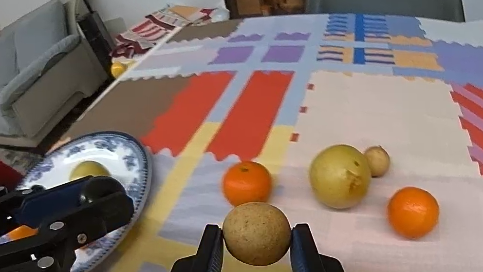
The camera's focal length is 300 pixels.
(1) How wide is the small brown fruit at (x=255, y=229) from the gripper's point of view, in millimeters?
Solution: approx. 26 millimeters
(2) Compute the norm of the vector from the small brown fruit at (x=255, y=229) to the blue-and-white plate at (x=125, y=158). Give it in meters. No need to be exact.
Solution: approx. 0.26 meters
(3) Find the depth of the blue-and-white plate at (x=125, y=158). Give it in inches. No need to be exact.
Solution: approx. 13 inches
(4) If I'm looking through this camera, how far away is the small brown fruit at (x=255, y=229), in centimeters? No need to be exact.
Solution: approx. 11 centimeters
